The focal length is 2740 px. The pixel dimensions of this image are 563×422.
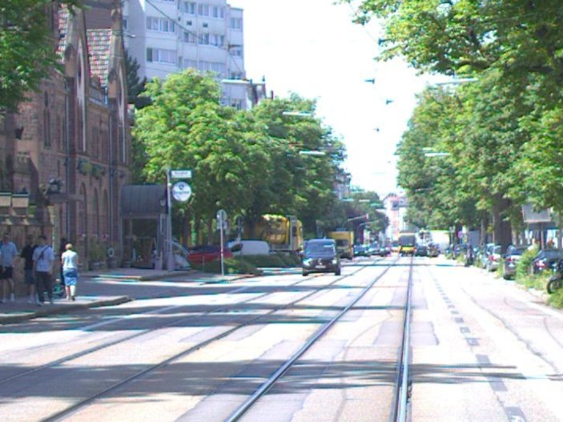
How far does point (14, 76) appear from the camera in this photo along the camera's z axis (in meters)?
62.1

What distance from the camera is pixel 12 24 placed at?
62.8 meters

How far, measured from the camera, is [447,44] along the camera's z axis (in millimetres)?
70252

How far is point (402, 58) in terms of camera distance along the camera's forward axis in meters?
72.9

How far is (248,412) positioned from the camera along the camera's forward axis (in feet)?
82.8

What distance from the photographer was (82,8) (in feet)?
230

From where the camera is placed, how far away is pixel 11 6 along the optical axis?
6169 centimetres

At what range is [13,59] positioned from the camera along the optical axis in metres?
64.4
